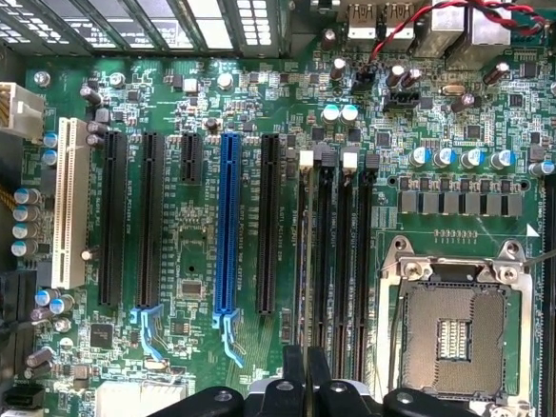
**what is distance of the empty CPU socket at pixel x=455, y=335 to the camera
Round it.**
19 cm

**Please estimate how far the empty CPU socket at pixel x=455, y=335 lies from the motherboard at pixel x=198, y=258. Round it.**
14 cm

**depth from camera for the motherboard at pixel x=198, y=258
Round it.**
20 cm

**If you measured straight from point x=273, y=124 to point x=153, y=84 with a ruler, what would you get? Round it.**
7 cm

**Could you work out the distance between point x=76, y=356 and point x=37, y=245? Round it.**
6 cm

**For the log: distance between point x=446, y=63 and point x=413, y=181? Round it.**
6 cm

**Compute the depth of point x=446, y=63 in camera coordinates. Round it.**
19 cm

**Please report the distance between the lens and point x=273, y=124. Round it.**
20 cm

